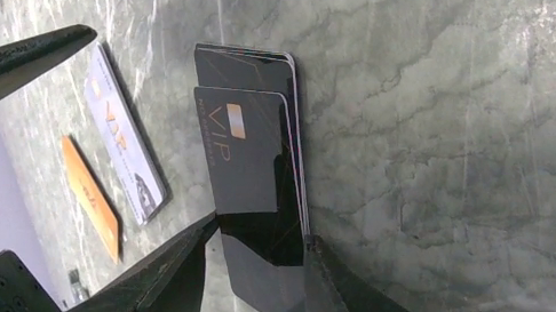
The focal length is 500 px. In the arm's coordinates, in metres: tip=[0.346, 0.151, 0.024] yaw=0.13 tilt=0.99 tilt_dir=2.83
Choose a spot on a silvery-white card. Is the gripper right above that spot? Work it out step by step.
Silvery-white card: pixel (129, 156)
Spot straight below the gripper: (289, 228)
Error right in the picture ≈ -0.127 m
Error up in the picture ≈ -0.024 m, after correcting for the viewing angle (in raw pixels, the point is above the landing spot)
Picture right, in the arm's axes = (cos(yaw), sin(yaw)) = (cos(0.13), sin(0.13)) = (0.992, 0.130)
Picture up, in the arm's axes = (-sin(yaw), cos(yaw)) = (-0.130, 0.992)
Move = error right * picture right + error up * picture up = -0.127 * (0.992, 0.130) + (-0.024) * (-0.130, 0.992) = (-0.123, -0.040) m
Target = tip + move = (0.346, 0.151) + (-0.123, -0.040) = (0.223, 0.111) m
Length of the move = sqrt((-0.123)^2 + (-0.040)^2) = 0.129 m
Lined up (within 0.02 m)? 0.129 >= 0.02, so no
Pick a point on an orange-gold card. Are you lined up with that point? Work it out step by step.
Orange-gold card: pixel (82, 183)
Spot straight below the gripper: (289, 228)
Error right in the picture ≈ -0.243 m
Error up in the picture ≈ -0.091 m, after correcting for the viewing angle (in raw pixels, the point is above the landing spot)
Picture right, in the arm's axes = (cos(yaw), sin(yaw)) = (cos(0.13), sin(0.13)) = (0.992, 0.130)
Picture up, in the arm's axes = (-sin(yaw), cos(yaw)) = (-0.130, 0.992)
Move = error right * picture right + error up * picture up = -0.243 * (0.992, 0.130) + (-0.091) * (-0.130, 0.992) = (-0.229, -0.122) m
Target = tip + move = (0.346, 0.151) + (-0.229, -0.122) = (0.117, 0.029) m
Length of the move = sqrt((-0.229)^2 + (-0.122)^2) = 0.259 m
Lined up (within 0.02 m)? 0.259 >= 0.02, so no
